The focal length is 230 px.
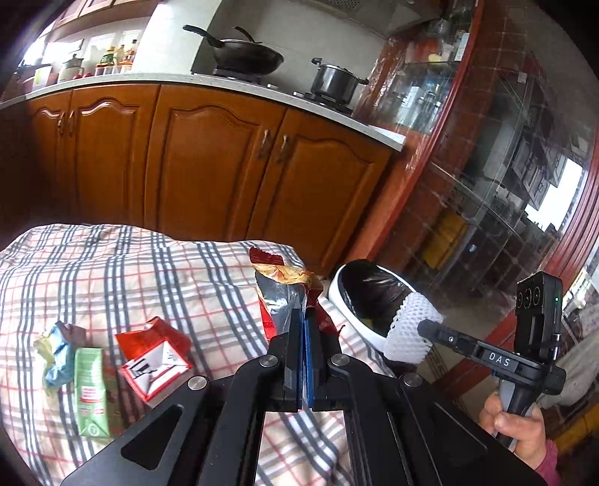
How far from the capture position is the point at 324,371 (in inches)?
2.87

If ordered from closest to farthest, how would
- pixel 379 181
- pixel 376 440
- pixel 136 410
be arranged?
pixel 376 440 < pixel 136 410 < pixel 379 181

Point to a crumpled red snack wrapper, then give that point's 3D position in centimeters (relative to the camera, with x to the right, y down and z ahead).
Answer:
(288, 288), at (-0.7, 1.8, 12.7)

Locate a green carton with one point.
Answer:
(90, 389)

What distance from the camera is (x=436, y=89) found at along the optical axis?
743mm

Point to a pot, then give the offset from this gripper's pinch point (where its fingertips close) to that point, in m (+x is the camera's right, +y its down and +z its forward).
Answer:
[333,82], offset (0.147, -0.829, 0.722)

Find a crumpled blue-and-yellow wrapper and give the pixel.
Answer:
[56,351]

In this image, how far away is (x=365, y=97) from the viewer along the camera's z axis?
3.751 ft

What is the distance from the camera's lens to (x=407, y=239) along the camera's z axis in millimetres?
1010

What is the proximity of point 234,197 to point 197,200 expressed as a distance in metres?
0.125

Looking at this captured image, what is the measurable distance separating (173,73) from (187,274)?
2.123 feet

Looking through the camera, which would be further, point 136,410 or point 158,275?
point 158,275

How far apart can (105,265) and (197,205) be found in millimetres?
516

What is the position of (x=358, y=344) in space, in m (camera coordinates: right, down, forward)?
(0.080, 0.126, 0.308)

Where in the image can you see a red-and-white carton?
(155,370)

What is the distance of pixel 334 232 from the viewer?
1.027m

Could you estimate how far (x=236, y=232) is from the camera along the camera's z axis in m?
0.814

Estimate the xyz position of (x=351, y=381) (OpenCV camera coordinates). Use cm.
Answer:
(1.6, 4.0, 6.5)

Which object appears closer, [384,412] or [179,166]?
[384,412]

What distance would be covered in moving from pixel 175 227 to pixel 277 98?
558mm

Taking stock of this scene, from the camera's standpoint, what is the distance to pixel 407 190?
0.856m

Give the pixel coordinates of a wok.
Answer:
(243, 56)

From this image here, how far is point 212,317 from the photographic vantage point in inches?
10.51
